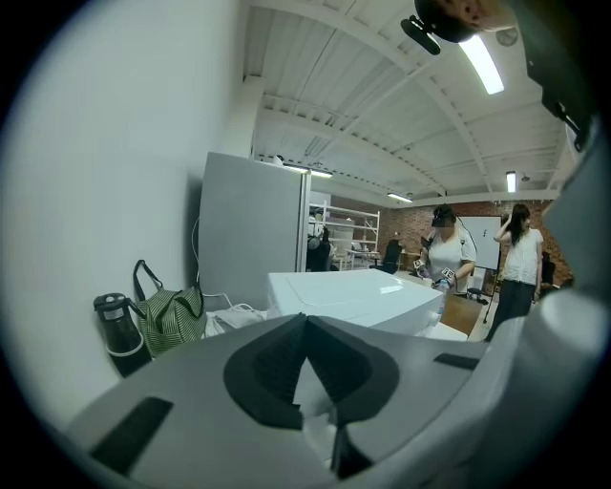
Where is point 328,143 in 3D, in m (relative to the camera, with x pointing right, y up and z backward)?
(0.517, 2.041, -2.638)

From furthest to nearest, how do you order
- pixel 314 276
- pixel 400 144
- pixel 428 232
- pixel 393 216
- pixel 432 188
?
pixel 393 216
pixel 428 232
pixel 432 188
pixel 400 144
pixel 314 276

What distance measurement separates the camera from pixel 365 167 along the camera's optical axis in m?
3.580

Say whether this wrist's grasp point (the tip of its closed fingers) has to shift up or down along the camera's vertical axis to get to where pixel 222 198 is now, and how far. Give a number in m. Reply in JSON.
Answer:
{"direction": "up", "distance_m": 0.269}

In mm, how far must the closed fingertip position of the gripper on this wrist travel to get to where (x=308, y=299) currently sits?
215

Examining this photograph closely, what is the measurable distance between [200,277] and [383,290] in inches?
30.91

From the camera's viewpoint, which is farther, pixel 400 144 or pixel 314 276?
pixel 400 144

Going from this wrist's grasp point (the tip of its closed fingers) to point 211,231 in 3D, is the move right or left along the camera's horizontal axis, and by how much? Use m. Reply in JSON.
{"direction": "left", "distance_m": 0.460}

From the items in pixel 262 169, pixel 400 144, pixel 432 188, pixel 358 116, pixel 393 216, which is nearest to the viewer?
pixel 262 169

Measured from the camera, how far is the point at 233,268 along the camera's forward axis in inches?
27.43

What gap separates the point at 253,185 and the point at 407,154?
3.587 metres

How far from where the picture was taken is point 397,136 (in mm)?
2045

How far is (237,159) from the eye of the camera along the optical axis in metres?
0.649

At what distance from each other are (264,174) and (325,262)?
1.523 m

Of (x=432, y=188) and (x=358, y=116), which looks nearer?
(x=358, y=116)

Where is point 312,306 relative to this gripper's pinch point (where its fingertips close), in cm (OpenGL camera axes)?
(1.0, -7.9, -17.0)

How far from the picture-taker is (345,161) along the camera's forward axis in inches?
135.90

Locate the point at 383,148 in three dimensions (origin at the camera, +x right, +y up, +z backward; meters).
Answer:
(1.720, 2.025, -2.572)

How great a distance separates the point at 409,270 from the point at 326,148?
5151 millimetres

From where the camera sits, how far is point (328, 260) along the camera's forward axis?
2025mm

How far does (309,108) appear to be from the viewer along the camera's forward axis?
1766 mm

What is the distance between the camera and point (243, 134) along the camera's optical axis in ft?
4.011

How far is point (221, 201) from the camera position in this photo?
0.642 meters

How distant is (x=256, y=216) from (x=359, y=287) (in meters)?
0.601

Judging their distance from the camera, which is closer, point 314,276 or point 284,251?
point 314,276

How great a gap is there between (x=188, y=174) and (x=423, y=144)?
3.654 m

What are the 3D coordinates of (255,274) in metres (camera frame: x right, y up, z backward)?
(-0.268, -0.182, -0.758)
